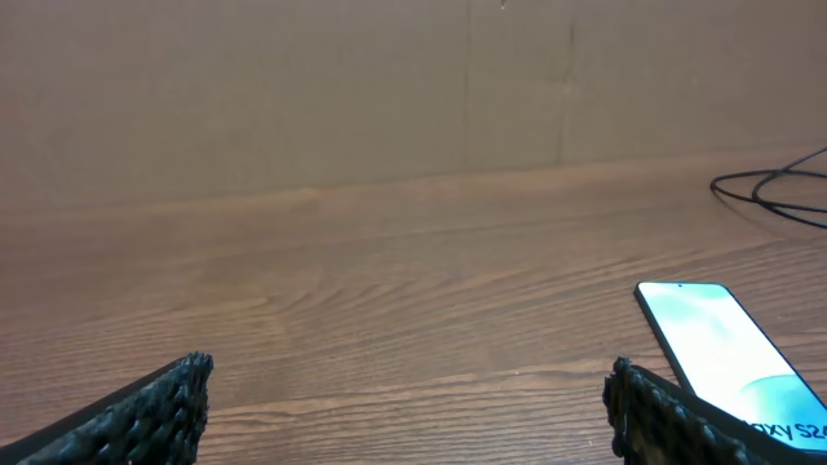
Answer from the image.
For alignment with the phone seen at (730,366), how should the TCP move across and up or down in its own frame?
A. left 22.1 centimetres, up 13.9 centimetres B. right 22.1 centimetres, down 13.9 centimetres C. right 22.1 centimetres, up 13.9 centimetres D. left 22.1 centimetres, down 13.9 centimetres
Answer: B
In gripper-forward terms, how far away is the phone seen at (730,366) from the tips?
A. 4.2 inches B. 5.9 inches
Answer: B
